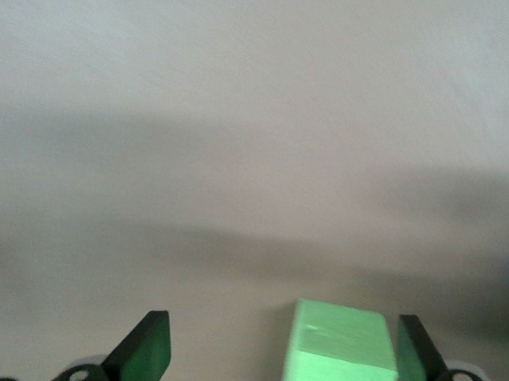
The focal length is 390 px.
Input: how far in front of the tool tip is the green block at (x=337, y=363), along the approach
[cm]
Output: 5.7
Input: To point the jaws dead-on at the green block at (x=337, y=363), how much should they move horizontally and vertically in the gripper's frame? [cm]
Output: right: 2.7 / down: 4.6
